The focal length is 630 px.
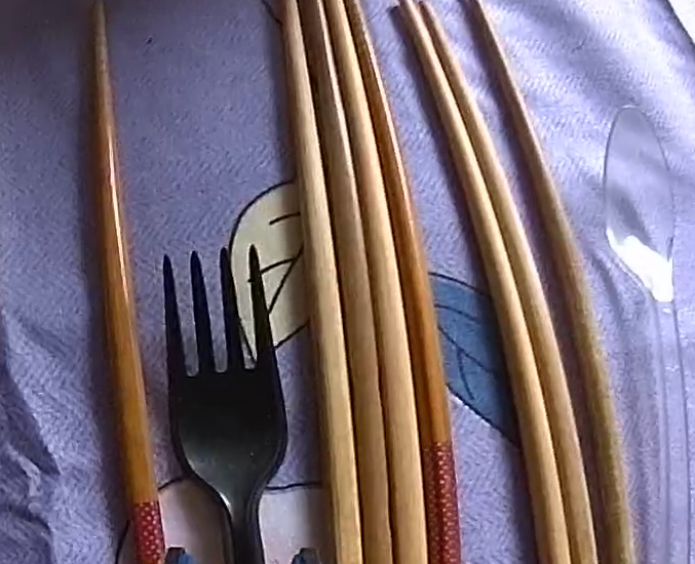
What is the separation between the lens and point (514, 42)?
191 mm

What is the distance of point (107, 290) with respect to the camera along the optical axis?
0.142 meters

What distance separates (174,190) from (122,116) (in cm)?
2.8

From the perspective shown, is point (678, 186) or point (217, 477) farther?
point (678, 186)

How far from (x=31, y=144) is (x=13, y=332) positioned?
5.3 cm

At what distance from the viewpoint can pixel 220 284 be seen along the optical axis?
0.149 meters

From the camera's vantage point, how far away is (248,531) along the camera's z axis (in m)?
0.129

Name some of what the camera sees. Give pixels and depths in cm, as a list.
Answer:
- black plastic fork (230, 411): 13.8 cm

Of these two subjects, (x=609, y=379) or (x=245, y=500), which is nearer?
(x=245, y=500)

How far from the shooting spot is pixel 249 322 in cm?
14.7

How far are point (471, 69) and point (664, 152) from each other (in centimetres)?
6.9

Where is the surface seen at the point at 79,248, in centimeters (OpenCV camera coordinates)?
(-6.5, -1.0, 14.6)

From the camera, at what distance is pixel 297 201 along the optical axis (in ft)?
0.521

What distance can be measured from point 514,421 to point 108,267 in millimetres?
106

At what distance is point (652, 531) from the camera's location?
0.150m

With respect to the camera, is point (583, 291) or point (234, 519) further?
point (583, 291)

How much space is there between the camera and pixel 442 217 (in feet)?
0.539

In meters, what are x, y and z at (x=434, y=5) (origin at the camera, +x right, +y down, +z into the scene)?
(0.030, -0.090, 0.189)
